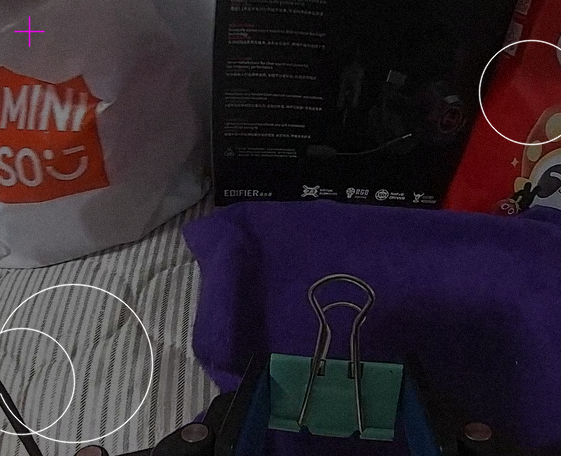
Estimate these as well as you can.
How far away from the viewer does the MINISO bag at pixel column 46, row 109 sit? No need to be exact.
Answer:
0.16 m.
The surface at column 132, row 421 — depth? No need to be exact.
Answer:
0.17 m.
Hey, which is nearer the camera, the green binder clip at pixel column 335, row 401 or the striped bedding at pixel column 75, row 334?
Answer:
The green binder clip.
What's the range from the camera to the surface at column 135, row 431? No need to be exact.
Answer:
0.17 m.
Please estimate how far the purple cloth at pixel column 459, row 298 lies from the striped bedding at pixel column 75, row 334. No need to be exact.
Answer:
0.28 m.
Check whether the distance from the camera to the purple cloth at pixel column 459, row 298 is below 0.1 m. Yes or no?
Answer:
No.
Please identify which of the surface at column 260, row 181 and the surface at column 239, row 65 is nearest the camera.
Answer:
The surface at column 239, row 65.
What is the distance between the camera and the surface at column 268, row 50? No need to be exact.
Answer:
0.22 m.
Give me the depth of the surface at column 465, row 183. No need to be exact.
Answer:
0.29 m.
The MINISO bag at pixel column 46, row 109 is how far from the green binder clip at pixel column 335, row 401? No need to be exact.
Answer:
0.19 m.
